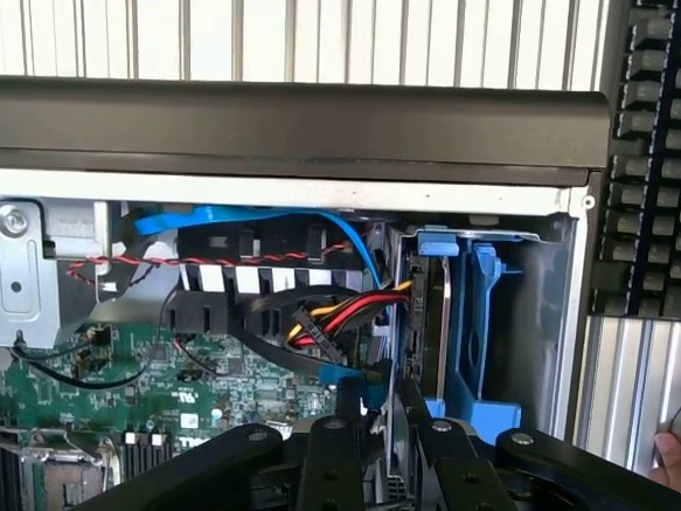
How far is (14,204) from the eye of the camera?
26.0 cm

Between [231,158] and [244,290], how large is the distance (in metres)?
0.103

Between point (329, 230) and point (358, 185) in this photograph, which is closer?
point (358, 185)

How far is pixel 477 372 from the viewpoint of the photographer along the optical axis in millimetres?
230

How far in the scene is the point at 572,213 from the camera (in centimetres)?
17.7

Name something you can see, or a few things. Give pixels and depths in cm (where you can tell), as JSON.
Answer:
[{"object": "disk", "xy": [428, 331], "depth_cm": 20.4}, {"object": "blue cable", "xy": [216, 214]}, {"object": "keyboard", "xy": [671, 143], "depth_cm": 30.1}]

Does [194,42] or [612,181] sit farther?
[194,42]

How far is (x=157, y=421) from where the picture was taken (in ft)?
1.177

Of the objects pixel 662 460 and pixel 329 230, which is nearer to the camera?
pixel 329 230

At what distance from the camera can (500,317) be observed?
25.3 cm

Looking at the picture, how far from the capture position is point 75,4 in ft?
1.135

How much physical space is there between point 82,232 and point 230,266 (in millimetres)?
87

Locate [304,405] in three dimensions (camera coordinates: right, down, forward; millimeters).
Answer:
(-28, 116, 353)

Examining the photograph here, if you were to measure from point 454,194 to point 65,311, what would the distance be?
234mm

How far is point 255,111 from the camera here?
177 mm

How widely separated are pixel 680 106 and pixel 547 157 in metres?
0.199

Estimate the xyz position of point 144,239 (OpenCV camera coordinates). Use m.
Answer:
(-0.096, -0.008, 0.225)

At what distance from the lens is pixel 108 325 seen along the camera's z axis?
353mm
